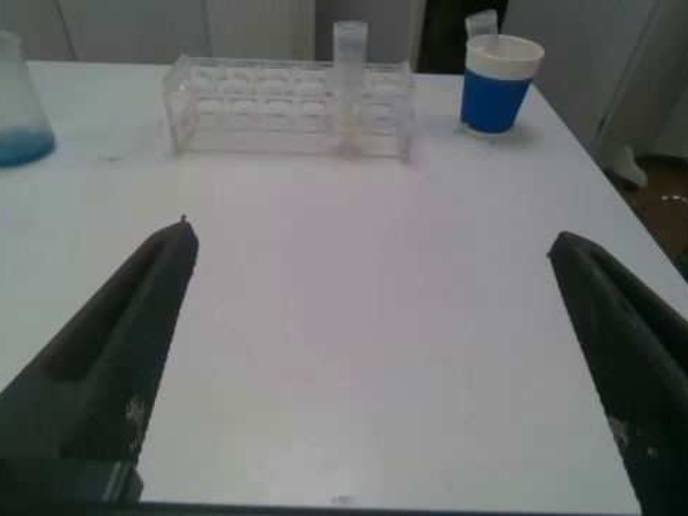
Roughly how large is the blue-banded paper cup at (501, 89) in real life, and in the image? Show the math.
True size ≈ 10.4 cm
Opposite edges: (497, 132), (507, 35)
Size in the image = √((507 − 497)² + (132 − 35)²) = 98 px
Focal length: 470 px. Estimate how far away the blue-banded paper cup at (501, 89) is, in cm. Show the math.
Depth = focal length × true size ÷ size in the image = 470 × 10.4 ÷ 98 = 49.9 cm
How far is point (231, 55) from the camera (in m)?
1.268
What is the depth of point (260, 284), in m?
0.341
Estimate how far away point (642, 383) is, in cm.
8.3
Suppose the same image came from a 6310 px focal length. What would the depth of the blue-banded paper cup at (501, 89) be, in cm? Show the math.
Depth = focal length × true size ÷ size in the image = 6310 × 10.4 ÷ 98 = 669.6 cm
